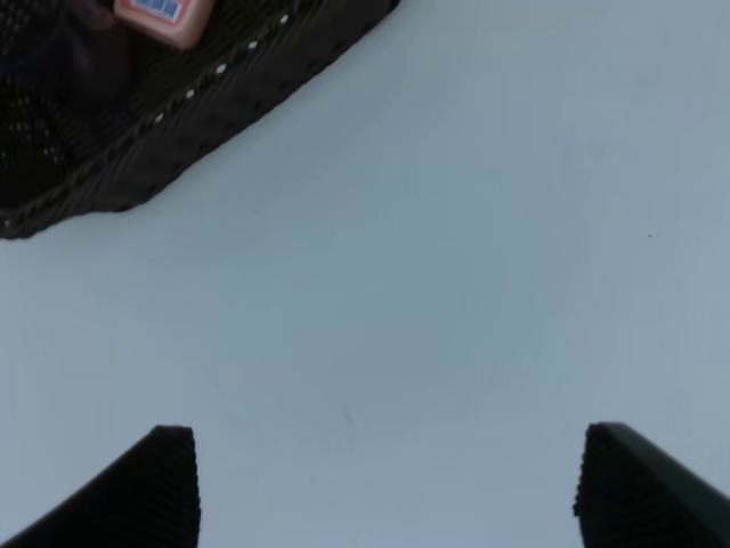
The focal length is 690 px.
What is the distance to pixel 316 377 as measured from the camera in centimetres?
42.5

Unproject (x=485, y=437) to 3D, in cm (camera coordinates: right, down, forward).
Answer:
(7.0, 9.7, 40.5)

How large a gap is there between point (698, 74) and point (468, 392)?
21.9 cm

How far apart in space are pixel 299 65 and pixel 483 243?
0.483ft

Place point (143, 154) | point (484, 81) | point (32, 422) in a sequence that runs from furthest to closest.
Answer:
point (32, 422) → point (484, 81) → point (143, 154)

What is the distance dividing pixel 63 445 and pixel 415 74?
32.6 centimetres

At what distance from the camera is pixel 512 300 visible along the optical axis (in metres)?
0.404

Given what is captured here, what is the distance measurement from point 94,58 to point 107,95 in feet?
0.118

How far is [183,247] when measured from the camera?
444 millimetres

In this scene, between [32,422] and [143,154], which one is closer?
[143,154]

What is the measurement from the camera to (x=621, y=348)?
39.2 centimetres

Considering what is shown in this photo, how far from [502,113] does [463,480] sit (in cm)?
21.5

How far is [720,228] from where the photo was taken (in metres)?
0.385

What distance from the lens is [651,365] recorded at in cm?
38.9

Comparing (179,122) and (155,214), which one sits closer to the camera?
(179,122)

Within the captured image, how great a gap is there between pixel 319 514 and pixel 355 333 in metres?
0.111

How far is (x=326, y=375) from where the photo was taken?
0.423m

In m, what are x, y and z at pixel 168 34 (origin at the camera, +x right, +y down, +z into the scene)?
(-0.117, -0.141, 0.419)

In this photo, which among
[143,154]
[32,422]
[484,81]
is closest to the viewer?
[143,154]

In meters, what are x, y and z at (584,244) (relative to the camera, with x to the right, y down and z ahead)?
(0.126, -0.015, 0.397)

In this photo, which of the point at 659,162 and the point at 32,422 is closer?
the point at 659,162

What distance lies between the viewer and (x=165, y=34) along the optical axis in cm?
41.9

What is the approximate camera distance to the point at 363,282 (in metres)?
0.421
